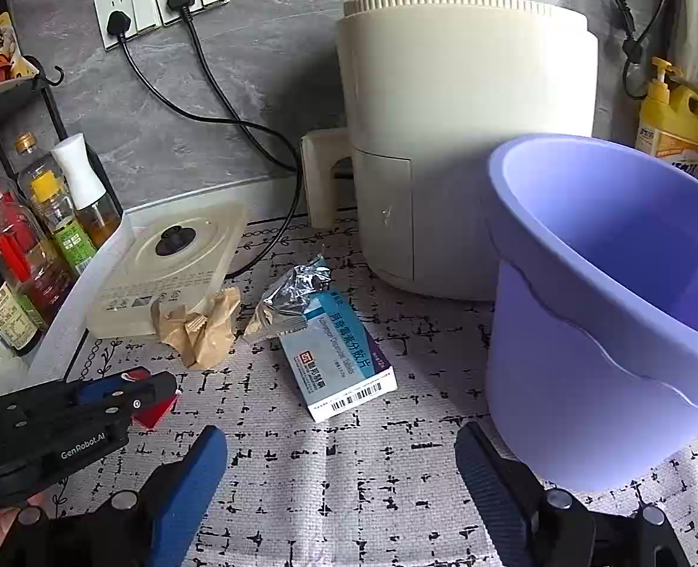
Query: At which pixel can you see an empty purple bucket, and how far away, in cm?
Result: <563, 398>, 13 centimetres
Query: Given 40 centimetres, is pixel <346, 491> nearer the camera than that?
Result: yes
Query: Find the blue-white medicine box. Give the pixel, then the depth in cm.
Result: <339, 362>, 25 centimetres
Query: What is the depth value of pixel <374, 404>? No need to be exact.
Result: about 25 centimetres
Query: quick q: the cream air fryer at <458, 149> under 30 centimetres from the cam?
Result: yes
